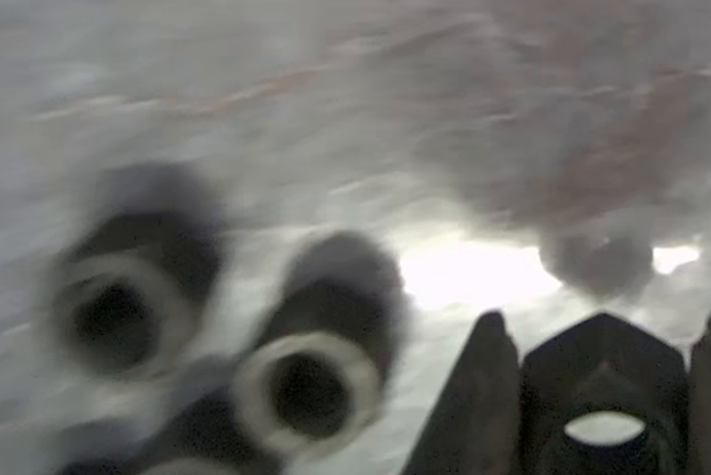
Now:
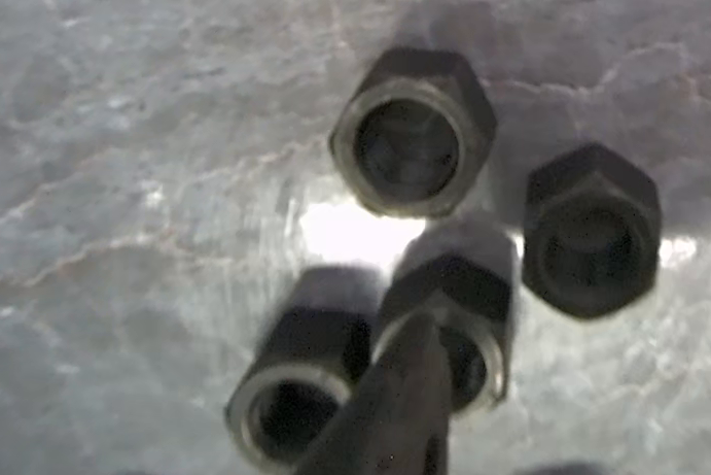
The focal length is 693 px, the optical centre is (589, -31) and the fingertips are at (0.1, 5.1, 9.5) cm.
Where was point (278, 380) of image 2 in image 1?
out of view
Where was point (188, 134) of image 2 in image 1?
out of view
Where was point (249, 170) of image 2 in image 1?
[9, 340]
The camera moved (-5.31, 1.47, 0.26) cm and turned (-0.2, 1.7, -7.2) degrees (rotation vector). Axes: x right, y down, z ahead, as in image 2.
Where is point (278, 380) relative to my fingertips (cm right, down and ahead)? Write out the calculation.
In image 1: out of view, so can't triangulate
Depth ≈ 10.5 cm
Right of the camera ≈ -4.7 cm
Down from the camera ≈ 5.8 cm
Offset = (right, down, depth) − fingertips = (-4.7, 5.8, 10.5) − (0.1, 5.1, 9.5) = (-4.8, 0.7, 1.0) cm
Is that point where the fingertips would close? maybe
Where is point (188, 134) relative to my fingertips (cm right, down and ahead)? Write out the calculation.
In image 1: out of view, so can't triangulate
Depth ≈ 10.7 cm
Right of the camera = (x − centre x) × depth ÷ focal length = (188 − 589) × 10.7 ÷ 693 = -6.2 cm
Down from the camera = (y − centre y) × depth ÷ focal length = (134 − (-31)) × 10.7 ÷ 693 = 2.5 cm
Offset = (right, down, depth) − fingertips = (-6.2, 2.5, 10.7) − (0.1, 5.1, 9.5) = (-6.3, -2.6, 1.2) cm
Is that point where the fingertips would close? no
